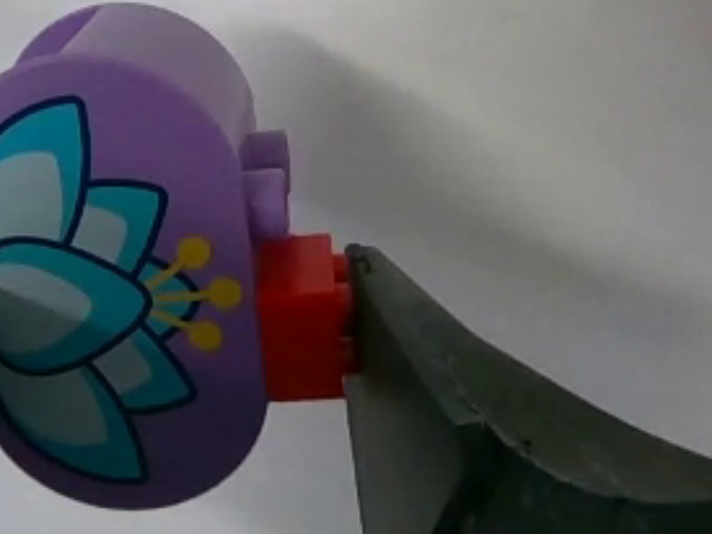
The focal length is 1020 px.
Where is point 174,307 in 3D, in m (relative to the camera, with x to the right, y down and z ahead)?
(-0.022, 0.005, 0.124)

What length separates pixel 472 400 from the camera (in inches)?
3.64

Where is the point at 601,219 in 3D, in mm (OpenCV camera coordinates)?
(46, -10, 204)

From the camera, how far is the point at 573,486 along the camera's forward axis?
0.224 ft

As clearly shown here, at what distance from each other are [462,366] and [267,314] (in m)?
0.033

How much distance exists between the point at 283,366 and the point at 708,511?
8.6 centimetres

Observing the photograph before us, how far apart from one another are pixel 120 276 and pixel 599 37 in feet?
0.370

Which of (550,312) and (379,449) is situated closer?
(379,449)

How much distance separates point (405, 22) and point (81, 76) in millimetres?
98

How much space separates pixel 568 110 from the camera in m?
0.199

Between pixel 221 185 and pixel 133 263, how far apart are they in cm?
1.5

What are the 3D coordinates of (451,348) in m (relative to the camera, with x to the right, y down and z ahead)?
(0.009, 0.008, 0.106)

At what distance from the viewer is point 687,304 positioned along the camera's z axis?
0.207m

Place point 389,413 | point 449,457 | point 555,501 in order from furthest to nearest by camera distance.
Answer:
point 389,413
point 449,457
point 555,501

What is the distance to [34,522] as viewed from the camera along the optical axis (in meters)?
0.237

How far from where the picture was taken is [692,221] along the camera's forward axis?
0.665ft

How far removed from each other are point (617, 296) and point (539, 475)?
0.142 meters

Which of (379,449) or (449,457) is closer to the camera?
(449,457)

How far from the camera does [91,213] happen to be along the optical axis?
0.118 meters

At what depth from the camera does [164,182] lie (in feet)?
0.383

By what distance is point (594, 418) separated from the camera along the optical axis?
91 millimetres

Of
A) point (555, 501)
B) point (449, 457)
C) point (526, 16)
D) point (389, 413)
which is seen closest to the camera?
point (555, 501)

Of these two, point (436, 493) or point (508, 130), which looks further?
point (508, 130)
